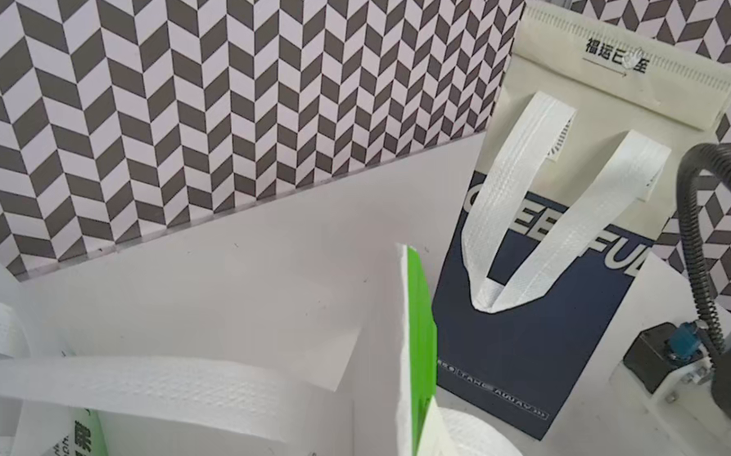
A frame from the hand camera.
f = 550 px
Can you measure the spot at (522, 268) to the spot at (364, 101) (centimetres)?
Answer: 35.9 cm
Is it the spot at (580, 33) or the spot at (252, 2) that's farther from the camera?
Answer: the spot at (252, 2)
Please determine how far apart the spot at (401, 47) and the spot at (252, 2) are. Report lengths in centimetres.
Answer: 18.9 cm
